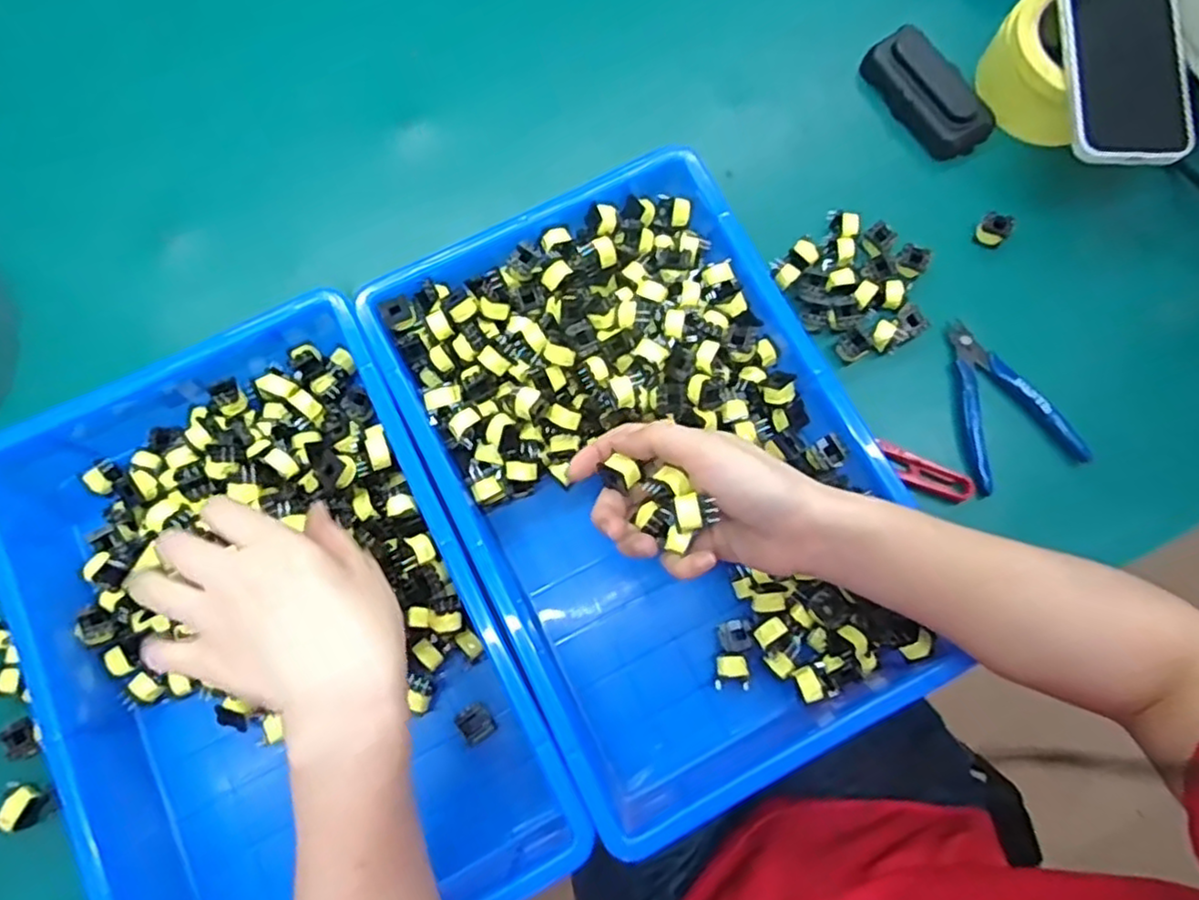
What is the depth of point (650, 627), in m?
0.41
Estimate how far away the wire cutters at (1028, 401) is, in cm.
48.1
